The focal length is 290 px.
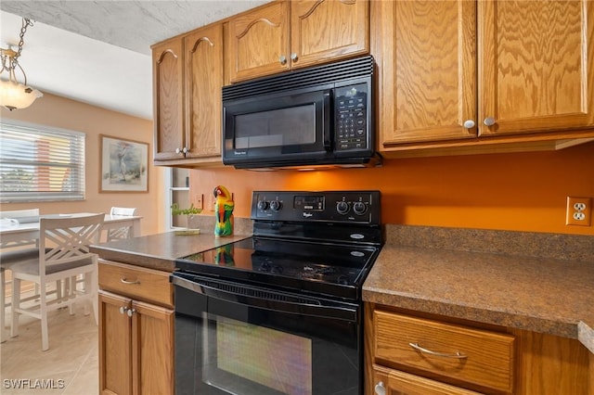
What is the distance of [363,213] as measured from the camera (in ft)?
4.59

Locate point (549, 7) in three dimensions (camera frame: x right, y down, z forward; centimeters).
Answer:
(82, -61, 92)

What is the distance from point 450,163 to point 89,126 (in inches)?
182

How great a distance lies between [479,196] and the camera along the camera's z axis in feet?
4.21

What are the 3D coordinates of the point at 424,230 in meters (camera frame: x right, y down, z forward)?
(0.61, 0.16, 1.37)

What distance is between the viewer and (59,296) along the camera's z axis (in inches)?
105

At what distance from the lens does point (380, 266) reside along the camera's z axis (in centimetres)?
105

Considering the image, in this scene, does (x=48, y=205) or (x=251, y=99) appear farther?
(x=48, y=205)

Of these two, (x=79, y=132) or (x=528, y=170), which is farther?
(x=79, y=132)

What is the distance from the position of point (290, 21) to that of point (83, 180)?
401 cm

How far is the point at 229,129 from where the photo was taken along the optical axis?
4.75 ft

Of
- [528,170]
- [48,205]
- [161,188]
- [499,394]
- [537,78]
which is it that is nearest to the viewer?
[499,394]

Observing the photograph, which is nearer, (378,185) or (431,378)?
(431,378)

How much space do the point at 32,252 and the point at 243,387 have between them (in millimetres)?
2637

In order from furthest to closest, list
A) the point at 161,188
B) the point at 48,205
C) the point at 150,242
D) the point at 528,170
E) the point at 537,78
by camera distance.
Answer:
the point at 161,188, the point at 48,205, the point at 150,242, the point at 528,170, the point at 537,78

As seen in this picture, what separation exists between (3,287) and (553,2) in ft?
12.2

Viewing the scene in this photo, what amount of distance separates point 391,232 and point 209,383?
1.03 meters

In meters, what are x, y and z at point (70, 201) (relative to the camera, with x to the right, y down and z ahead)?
(-3.05, 0.06, 3.83)

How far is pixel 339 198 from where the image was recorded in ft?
4.79

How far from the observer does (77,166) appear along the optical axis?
3.94 m

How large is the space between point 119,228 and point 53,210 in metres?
1.33

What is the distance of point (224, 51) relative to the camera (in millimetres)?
1523

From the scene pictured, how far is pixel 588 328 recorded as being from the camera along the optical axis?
595 millimetres
